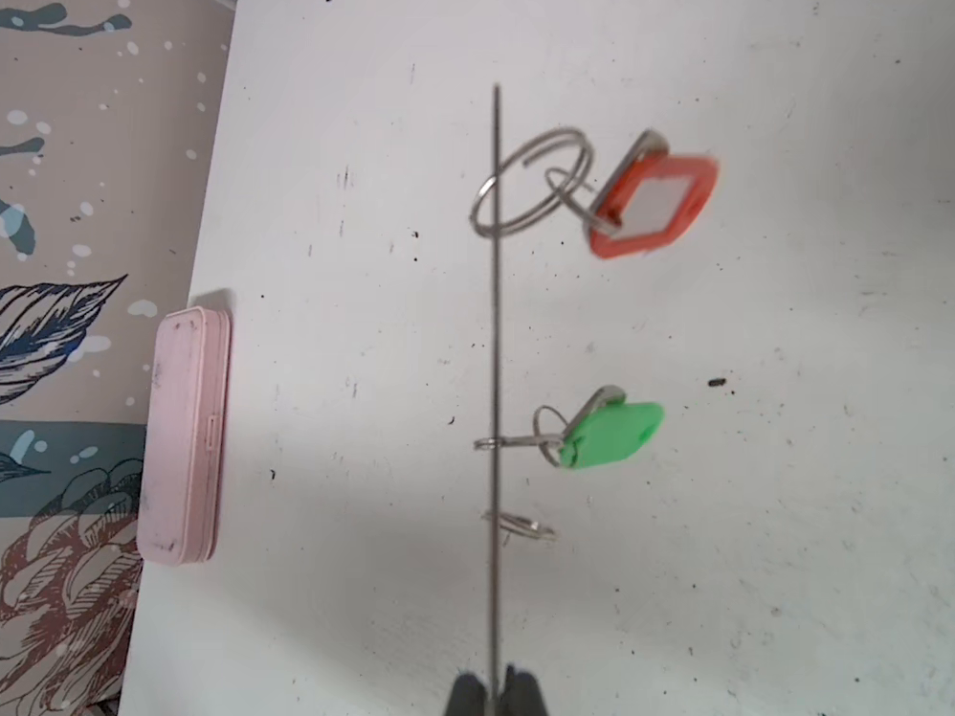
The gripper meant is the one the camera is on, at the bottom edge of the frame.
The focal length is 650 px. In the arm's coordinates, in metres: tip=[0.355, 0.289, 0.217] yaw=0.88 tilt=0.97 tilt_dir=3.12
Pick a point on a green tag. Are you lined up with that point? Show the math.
Green tag: at (623, 438)
Spot straight below the gripper: (852, 582)
Gap right in the picture ≈ -0.086 m
Gap up in the picture ≈ 0.055 m
Picture right, in the arm's axes = (cos(yaw), sin(yaw)) = (cos(0.88), sin(0.88)) = (0.637, 0.771)
Picture up, in the arm's axes = (-sin(yaw), cos(yaw)) = (-0.771, 0.637)
Move = gap right × picture right + gap up × picture up = -0.086 × (0.637, 0.771) + 0.055 × (-0.771, 0.637) = (-0.097, -0.031) m
New position = tip + move = (0.355, 0.289) + (-0.097, -0.031) = (0.258, 0.258) m
Distance to move = √((-0.097)² + (-0.031)²) = 0.102 m
Lined up (within 0.02 m)? 0.102 ≥ 0.02, so no
